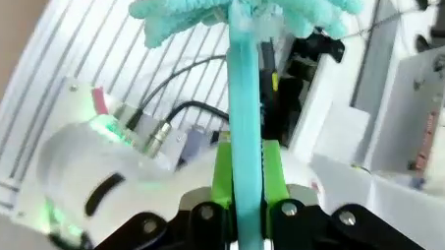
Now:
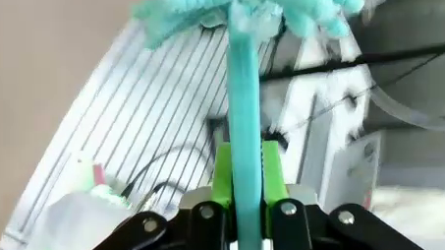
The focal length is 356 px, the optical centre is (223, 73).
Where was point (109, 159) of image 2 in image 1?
[115, 79]
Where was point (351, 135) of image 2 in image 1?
[421, 37]
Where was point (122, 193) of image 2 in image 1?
[127, 124]
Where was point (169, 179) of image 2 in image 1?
[193, 98]
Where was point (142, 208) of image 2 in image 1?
[153, 140]
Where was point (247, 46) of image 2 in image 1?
moved
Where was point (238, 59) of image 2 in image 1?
moved
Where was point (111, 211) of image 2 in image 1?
[99, 157]
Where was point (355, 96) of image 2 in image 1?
out of view
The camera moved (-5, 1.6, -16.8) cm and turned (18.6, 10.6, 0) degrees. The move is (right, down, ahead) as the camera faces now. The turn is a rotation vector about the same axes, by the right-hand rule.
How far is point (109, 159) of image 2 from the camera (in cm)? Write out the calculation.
Match in image 1: (115, 79)
Lens distortion: too large to triangulate
Estimated depth ≈ 63.6 cm
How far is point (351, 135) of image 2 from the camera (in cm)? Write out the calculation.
Match in image 1: (421, 37)
Lens distortion: too large to triangulate
Estimated depth ≈ 130.8 cm
